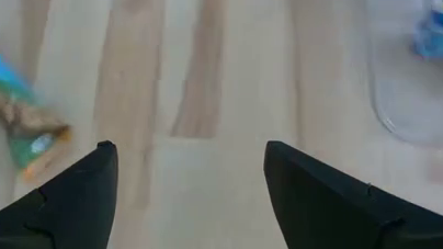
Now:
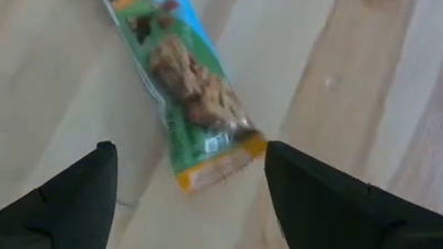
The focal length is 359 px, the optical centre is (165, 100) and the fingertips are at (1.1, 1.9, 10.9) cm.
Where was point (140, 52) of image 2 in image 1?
out of view
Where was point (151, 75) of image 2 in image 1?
out of view
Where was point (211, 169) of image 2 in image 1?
[41, 160]
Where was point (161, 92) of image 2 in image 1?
[1, 123]
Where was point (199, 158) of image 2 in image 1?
[34, 157]
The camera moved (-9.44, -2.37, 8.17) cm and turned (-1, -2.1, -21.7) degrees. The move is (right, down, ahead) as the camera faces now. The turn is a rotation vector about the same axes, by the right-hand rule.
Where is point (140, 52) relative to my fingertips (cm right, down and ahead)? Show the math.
Same point in image 1: out of view, so can't triangulate
Estimated depth ~ 15.1 cm
Right of the camera = (x - centre x) * depth / focal length = (140 - 165) * 15.1 / 359 = -1.1 cm
Down from the camera = (y - centre y) * depth / focal length = (52 - 100) * 15.1 / 359 = -2.0 cm
From the fingertips = (right, down, depth) - fingertips = (-1.1, -2.0, 15.1) - (1.1, 1.9, 10.9) = (-2.2, -3.9, 4.2) cm
Between the fingers? no
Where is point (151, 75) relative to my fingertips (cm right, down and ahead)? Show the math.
Same point in image 1: out of view, so can't triangulate
Estimated depth ~ 14.9 cm
Right of the camera = (x - centre x) * depth / focal length = (151 - 165) * 14.9 / 359 = -0.6 cm
Down from the camera = (y - centre y) * depth / focal length = (75 - 100) * 14.9 / 359 = -1.0 cm
From the fingertips = (right, down, depth) - fingertips = (-0.6, -1.0, 14.9) - (1.1, 1.9, 10.9) = (-1.7, -2.9, 4.0) cm
Between the fingers? no
